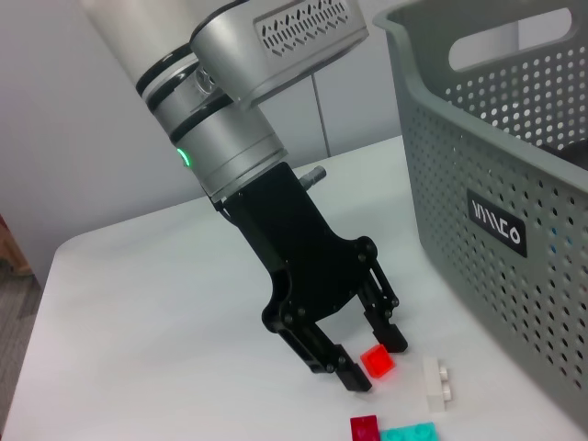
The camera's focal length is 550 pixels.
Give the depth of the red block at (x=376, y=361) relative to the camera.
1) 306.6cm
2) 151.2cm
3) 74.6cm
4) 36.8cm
4
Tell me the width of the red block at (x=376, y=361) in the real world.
1.8cm
